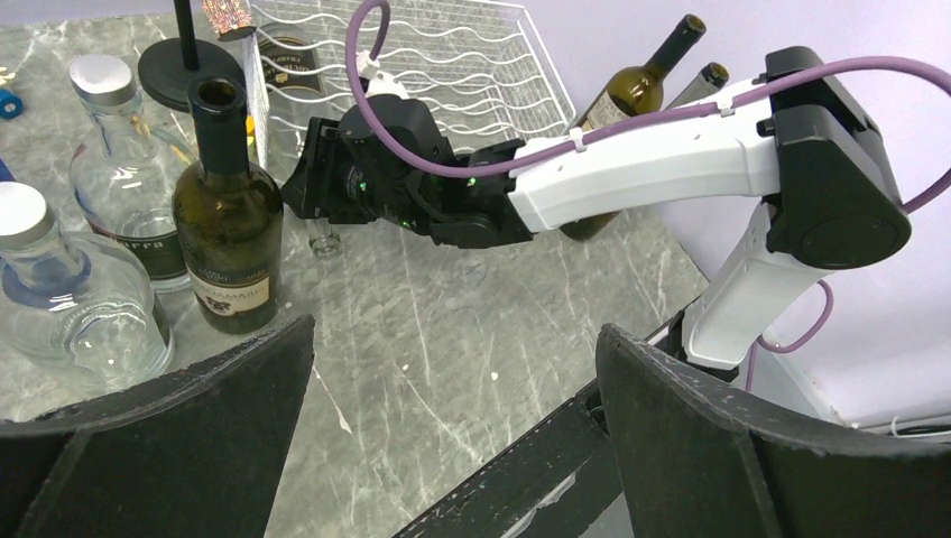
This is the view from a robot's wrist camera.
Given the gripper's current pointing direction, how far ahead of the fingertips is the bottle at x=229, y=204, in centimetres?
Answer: 16.0cm.
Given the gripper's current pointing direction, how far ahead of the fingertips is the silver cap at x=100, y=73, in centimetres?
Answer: 20.3cm.
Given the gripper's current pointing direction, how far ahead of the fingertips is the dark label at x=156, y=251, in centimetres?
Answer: 18.8cm.
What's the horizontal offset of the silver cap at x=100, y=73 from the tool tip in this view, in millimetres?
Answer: For the silver cap at x=100, y=73: 231mm left.
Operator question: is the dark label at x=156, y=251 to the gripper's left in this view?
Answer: yep
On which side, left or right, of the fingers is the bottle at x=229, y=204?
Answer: Left, I think.
